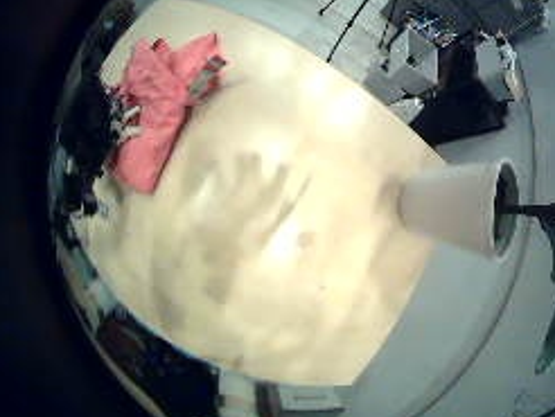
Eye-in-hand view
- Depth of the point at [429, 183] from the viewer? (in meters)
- About 0.217 meters.
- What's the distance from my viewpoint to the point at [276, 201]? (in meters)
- About 0.308 meters.
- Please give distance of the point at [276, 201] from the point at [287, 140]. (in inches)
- About 4.3 inches.
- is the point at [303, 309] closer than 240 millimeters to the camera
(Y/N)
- N.
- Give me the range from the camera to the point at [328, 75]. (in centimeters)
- About 27.5 centimeters.
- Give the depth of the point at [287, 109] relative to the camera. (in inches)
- About 11.3 inches.
